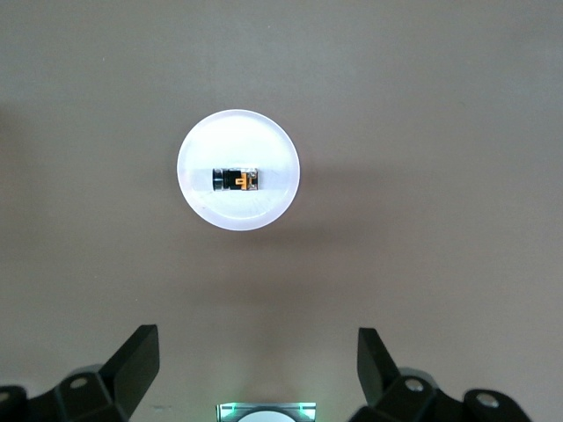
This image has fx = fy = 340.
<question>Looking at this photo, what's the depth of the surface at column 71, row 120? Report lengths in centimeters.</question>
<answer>The depth is 50.6 cm.</answer>
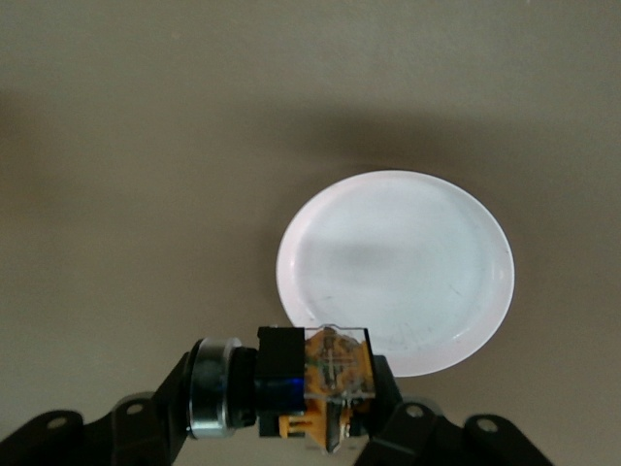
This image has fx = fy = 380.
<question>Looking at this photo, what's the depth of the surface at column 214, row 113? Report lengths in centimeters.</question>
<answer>The depth is 29.2 cm.</answer>
